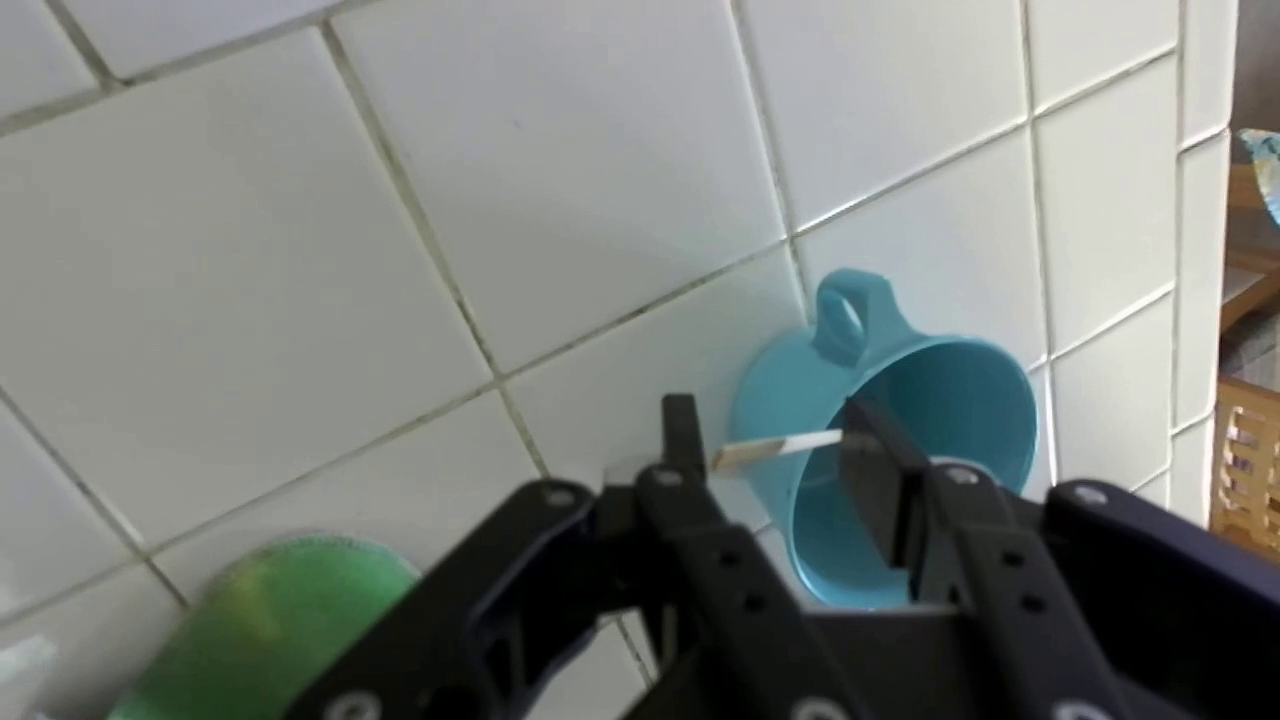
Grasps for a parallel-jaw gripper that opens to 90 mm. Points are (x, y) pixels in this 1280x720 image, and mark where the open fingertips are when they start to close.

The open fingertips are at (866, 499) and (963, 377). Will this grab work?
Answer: No

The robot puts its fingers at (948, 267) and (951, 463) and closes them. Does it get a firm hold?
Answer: Yes

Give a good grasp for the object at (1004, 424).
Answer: [[782, 314], [989, 328]]

